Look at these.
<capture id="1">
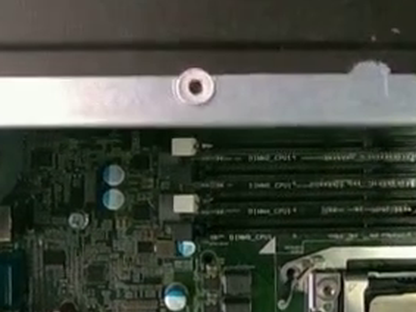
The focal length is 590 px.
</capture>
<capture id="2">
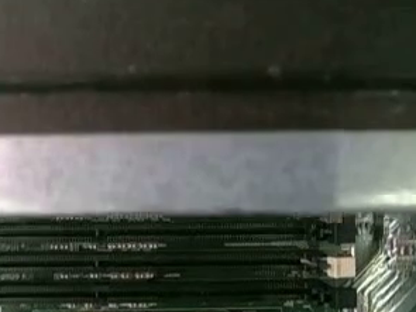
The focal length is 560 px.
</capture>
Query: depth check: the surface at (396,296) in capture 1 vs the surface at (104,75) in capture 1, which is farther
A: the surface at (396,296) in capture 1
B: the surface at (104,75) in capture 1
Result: A
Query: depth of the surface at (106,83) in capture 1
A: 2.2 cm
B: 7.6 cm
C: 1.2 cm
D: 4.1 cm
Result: B
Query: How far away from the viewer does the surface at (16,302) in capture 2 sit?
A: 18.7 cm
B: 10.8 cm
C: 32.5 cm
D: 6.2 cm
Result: A
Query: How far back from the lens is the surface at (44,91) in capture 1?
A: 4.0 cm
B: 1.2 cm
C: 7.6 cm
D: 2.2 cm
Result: C
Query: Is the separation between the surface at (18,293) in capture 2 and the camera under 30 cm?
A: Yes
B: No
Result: A
